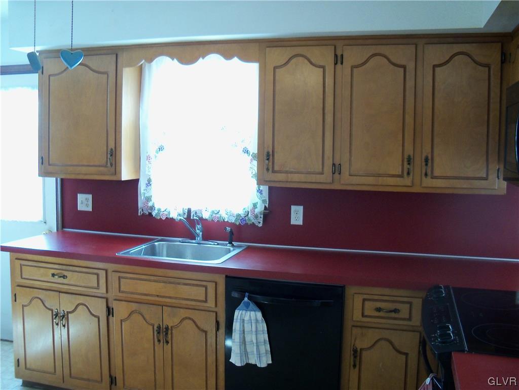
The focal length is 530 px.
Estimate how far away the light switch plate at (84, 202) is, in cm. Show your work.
Edge pixels: (84, 193), (84, 211)
Physical span ~ 11.9 cm
Apparent span = 211 - 193 = 18 px
Distance from the camera = focal length * physical span / apparent span = 530 * 11.9 / 18 = 350.4 cm
